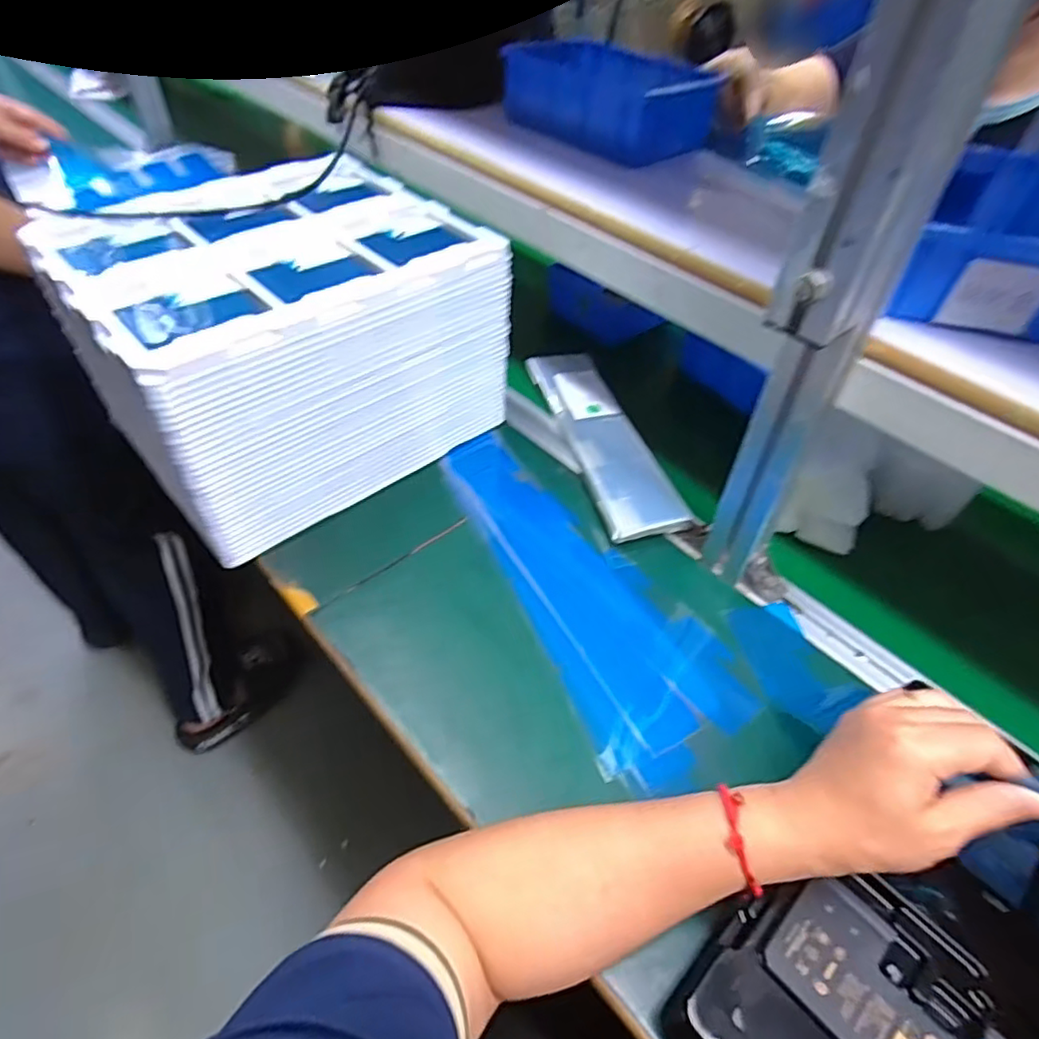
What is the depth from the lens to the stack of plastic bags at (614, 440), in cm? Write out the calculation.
Opposite edges: (568, 354), (658, 535)
Actual size parallel to the image plane ~ 21.5 cm
Size in the image = sqrt((658 - 568)**2 + (535 - 354)**2) = 202 px
Focal length ~ 620 px
Depth = focal length * actual size / size in the image = 620 * 21.5 / 202 = 66.0 cm
